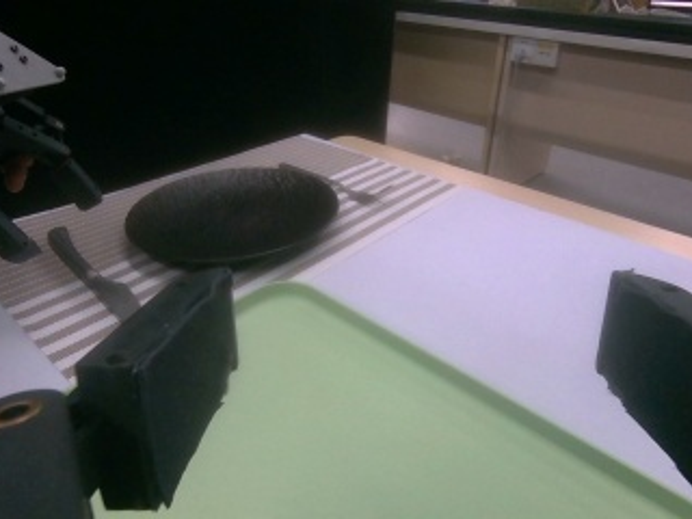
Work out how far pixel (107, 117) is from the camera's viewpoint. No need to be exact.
689 millimetres.
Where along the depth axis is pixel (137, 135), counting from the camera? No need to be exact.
726 millimetres.
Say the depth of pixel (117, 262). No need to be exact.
449 millimetres.
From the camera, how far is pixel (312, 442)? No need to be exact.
276 millimetres.
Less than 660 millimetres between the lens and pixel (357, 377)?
Yes.
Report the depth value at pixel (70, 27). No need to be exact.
617 millimetres.
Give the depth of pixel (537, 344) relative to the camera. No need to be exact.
348 millimetres.
